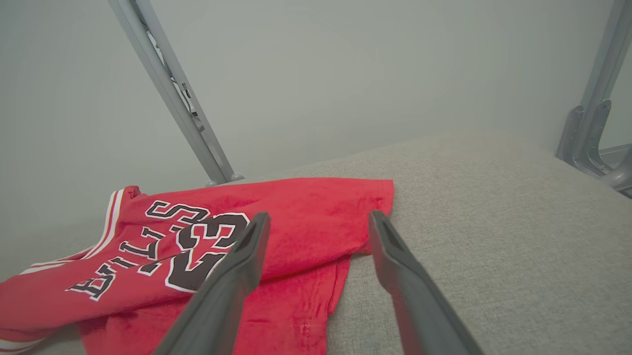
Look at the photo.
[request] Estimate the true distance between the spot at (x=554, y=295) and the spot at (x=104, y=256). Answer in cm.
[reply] 38.3 centimeters.
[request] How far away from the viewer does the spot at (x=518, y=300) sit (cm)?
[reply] 15.1 centimeters.
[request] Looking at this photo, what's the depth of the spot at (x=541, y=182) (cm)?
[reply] 23.8 centimeters.
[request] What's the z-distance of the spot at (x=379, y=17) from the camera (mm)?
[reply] 486 millimeters.
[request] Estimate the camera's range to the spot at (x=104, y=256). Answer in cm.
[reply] 24.5 centimeters.
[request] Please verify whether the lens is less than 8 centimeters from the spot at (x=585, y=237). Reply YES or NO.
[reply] NO.
